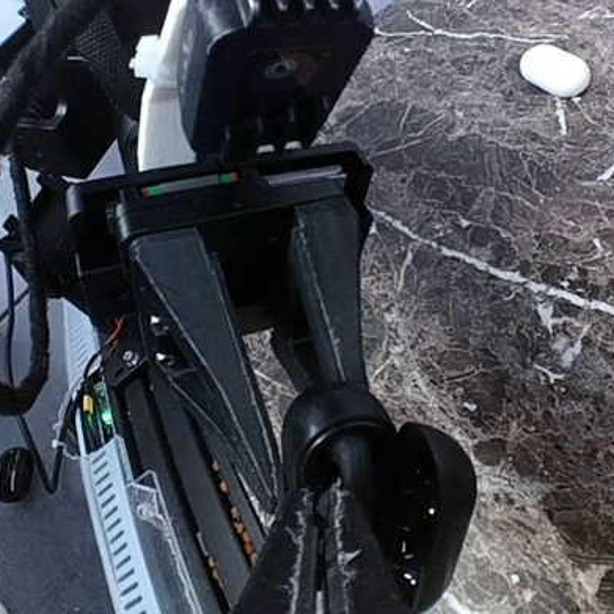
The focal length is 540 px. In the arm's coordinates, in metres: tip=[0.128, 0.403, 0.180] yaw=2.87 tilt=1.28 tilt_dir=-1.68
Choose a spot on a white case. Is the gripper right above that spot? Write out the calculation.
White case: at (556, 69)
Going straight down, the gripper lands at: (498, 589)
Offset right in the picture ~ 0.128 m
Offset up in the picture ~ 0.325 m
Picture right, in the arm's axes = (cos(yaw), sin(yaw)) = (cos(2.87), sin(2.87)) = (-0.963, 0.268)
Picture up, in the arm's axes = (-sin(yaw), cos(yaw)) = (-0.268, -0.963)
Move = offset right * picture right + offset up * picture up = 0.128 * (-0.963, 0.268) + 0.325 * (-0.268, -0.963) = (-0.210, -0.279) m
Goal = tip + move = (0.128, 0.403) + (-0.210, -0.279) = (-0.082, 0.124) m
Distance to move = sqrt((-0.210)**2 + (-0.279)**2) = 0.349 m
Lined up (within 0.02 m)? 0.349 >= 0.02, so no
